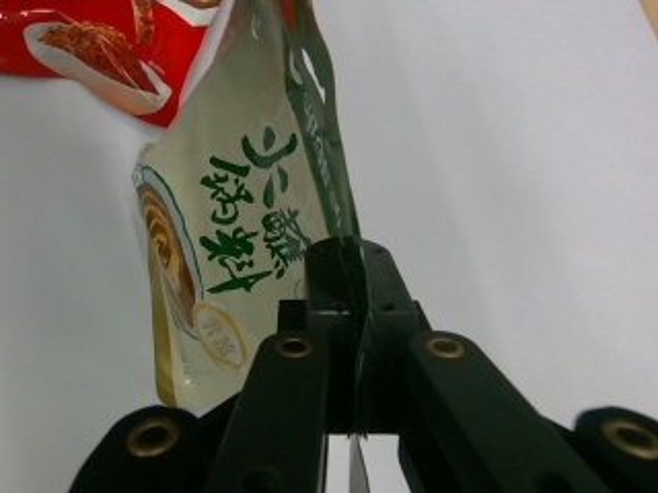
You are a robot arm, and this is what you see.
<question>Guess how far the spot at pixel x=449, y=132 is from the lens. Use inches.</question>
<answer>10.8in</answer>
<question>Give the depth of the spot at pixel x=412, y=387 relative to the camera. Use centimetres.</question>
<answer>6.9cm</answer>
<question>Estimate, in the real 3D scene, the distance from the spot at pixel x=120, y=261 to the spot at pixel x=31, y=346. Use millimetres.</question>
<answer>52mm</answer>
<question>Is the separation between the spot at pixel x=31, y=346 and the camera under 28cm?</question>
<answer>yes</answer>
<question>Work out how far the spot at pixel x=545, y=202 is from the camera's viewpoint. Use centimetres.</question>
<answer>27.8cm</answer>
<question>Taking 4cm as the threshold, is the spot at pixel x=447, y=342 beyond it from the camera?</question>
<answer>yes</answer>
